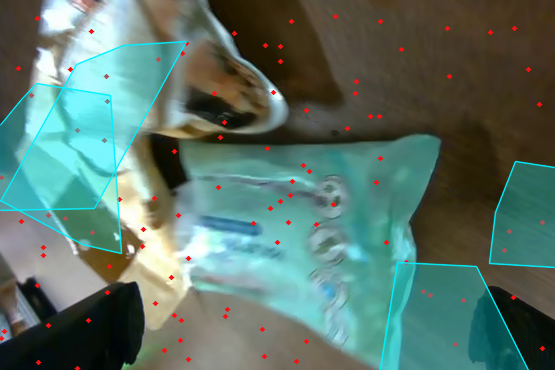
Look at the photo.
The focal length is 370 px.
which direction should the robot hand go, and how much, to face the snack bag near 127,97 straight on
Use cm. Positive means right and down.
(-7.8, -3.5)
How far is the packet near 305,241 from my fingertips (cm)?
3.2
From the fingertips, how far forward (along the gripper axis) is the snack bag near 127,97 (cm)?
8.8
